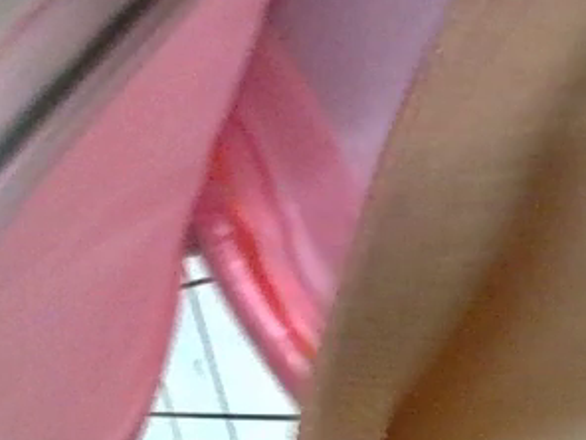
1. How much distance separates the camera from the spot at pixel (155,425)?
26.8 inches
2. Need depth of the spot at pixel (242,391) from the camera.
21.4 inches
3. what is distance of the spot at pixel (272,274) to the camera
13.1 inches
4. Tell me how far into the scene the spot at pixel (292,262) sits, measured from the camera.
13.0 inches
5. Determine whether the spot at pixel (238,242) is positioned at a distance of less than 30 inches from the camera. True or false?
true
